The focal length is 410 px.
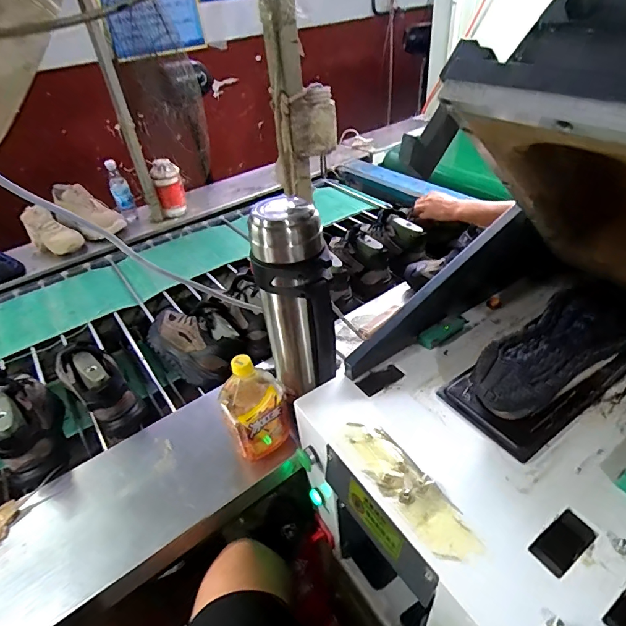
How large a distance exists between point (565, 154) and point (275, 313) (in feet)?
1.45

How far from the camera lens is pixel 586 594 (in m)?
0.40

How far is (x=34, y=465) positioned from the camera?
77.1cm

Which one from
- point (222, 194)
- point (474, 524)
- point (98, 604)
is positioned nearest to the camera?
point (474, 524)

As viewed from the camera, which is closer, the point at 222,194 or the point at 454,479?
the point at 454,479

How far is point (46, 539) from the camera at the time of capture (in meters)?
0.67

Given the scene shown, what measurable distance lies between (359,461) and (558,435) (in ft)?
0.89

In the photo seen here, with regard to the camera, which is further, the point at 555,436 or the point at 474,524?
the point at 555,436

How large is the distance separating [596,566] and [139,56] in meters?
2.34

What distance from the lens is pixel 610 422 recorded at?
0.56m

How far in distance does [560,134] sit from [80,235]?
5.543 ft

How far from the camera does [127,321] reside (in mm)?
1745

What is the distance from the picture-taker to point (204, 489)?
0.70 meters

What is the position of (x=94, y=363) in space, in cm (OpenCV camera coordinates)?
(-43.6, 10.2, 83.8)

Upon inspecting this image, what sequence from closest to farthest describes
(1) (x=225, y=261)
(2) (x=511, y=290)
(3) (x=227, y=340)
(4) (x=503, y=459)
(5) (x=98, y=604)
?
(4) (x=503, y=459), (5) (x=98, y=604), (2) (x=511, y=290), (3) (x=227, y=340), (1) (x=225, y=261)

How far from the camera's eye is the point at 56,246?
62.13 inches

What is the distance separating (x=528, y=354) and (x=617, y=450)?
0.17m

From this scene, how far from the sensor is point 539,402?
54.2 cm

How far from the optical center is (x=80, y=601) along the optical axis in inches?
23.03

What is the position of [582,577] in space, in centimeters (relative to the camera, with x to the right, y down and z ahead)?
(28.0, 27.5, 41.5)

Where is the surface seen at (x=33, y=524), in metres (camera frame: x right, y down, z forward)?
(-0.466, 0.353, 0.696)

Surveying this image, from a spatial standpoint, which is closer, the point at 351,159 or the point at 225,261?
the point at 225,261

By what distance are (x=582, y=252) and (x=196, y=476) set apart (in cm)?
75.5
